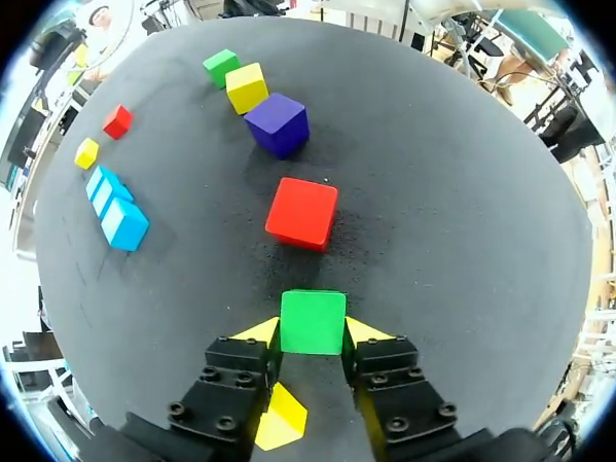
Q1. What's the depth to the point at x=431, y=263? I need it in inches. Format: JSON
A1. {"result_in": 4.8}

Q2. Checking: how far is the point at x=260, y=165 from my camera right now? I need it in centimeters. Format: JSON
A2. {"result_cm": 14.8}

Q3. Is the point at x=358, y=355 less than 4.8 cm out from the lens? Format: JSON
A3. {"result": false}

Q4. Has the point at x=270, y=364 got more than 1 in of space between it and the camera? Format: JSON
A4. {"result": true}

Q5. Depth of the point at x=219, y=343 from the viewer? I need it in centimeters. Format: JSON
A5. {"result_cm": 7.4}

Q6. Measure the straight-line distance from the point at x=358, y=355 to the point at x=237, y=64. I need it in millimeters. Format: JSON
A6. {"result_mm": 246}

